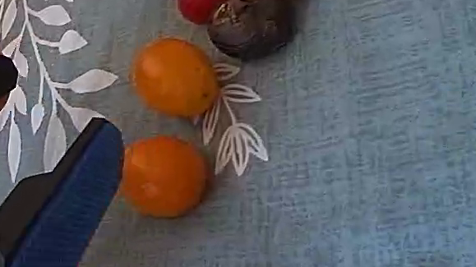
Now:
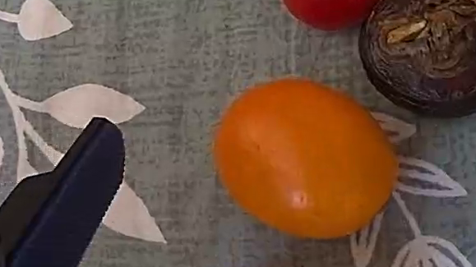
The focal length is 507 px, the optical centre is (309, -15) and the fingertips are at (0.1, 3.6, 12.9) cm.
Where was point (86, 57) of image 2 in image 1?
[92, 56]
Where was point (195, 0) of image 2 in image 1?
[147, 20]
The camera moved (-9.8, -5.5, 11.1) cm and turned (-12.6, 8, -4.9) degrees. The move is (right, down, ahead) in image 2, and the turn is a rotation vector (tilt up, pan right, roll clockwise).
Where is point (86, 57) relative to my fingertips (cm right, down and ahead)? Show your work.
Same point in image 1: (92, 56)
Lens distortion: large, but it has little effect on this depth
Corrected for the turn = (92, 56) rotated by (12.6, -8, 4.9) degrees = (2, -78)
Parallax in y = -78 - 57 = -135 px
Pixels from centre = -78 - (-15) = -63 px
Depth = (focal length * move down - pixels from centre * move ahead) / parallax = (507 * (-5.5) - (-63) * 11.1) / (-135) = (-2788.5 - (-699.3)) / (-135) = -2089.2 / (-135) = 15.5 cm
Right of the camera: about -7.4 cm
Down from the camera: about 2.4 cm
From the fingertips = (right, down, depth) - fingertips = (-7.4, 2.4, 15.5) - (0.1, 3.6, 12.9) = (-7.5, -1.2, 2.6) cm
Would closing now pinch that exact spot? no
